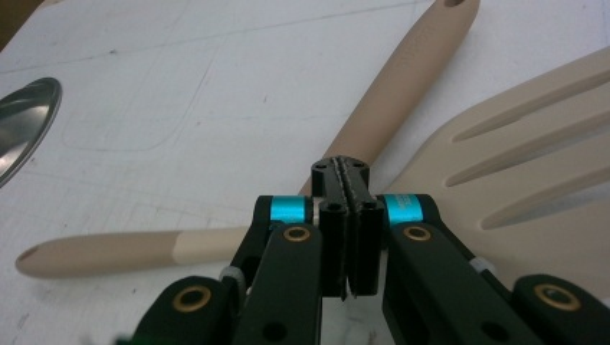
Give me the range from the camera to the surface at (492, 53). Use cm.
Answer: 13 cm
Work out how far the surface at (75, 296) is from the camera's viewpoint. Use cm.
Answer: 17 cm
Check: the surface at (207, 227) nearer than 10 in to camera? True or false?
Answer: true
